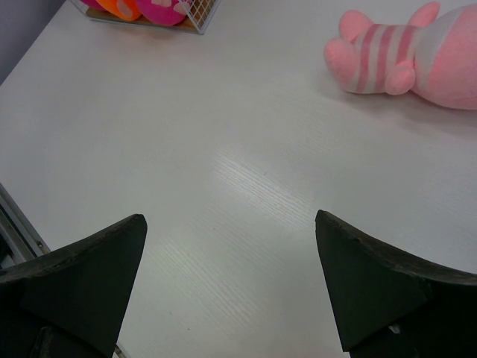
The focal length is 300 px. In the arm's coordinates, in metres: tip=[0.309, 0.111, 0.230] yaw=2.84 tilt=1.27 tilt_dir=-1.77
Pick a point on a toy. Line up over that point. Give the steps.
Toy: pixel (168, 13)
Spot straight below the gripper: (296, 262)
Gap right in the picture ≈ -0.153 m
Gap up in the picture ≈ 0.371 m
Picture right, in the arm's axes = (cos(yaw), sin(yaw)) = (cos(2.84), sin(2.84)) = (-0.955, 0.297)
Picture up, in the arm's axes = (-sin(yaw), cos(yaw)) = (-0.297, -0.955)
Move = gap right · picture right + gap up · picture up = -0.153 · (-0.955, 0.297) + 0.371 · (-0.297, -0.955) = (0.036, -0.400) m
Goal = tip + move = (0.309, 0.111) + (0.036, -0.400) = (0.345, -0.289) m
Distance to move = √(0.036² + (-0.400)²) = 0.402 m
Lined up already (within 0.02 m)? 0.402 ≥ 0.02, so no
